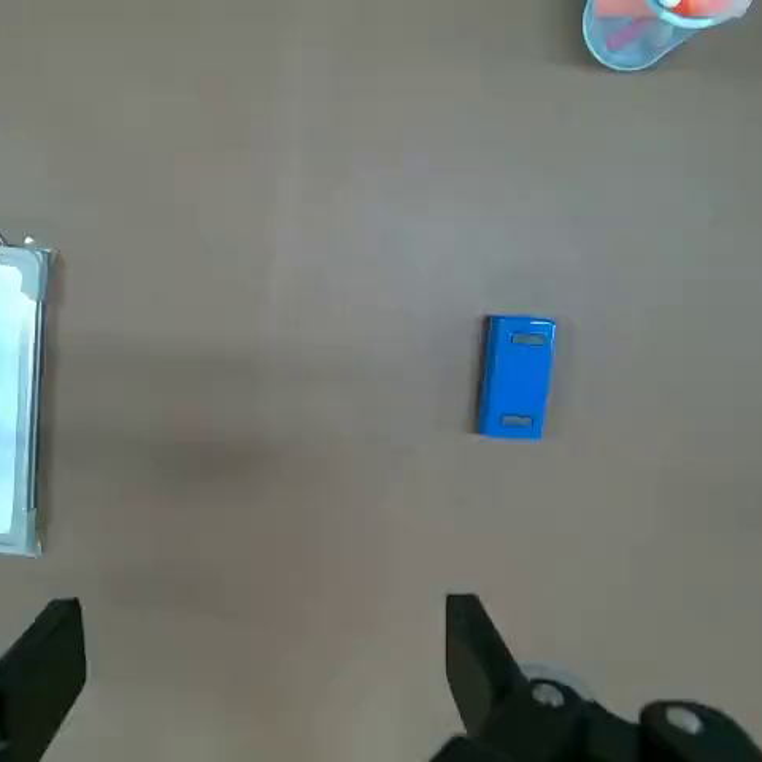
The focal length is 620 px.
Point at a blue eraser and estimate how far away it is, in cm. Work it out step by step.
Position in the image: (518, 340)
Opposite edges: (510, 436), (521, 316)
Span in the image = √((521 − 510)² + (436 − 316)²) = 121 px
Real span ≈ 10.6 cm
Distance = focal length × real span / span in the image = 620 × 10.6 / 121 = 54.3 cm
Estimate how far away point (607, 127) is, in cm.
53.9
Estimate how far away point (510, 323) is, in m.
0.532
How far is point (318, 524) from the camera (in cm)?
59.7
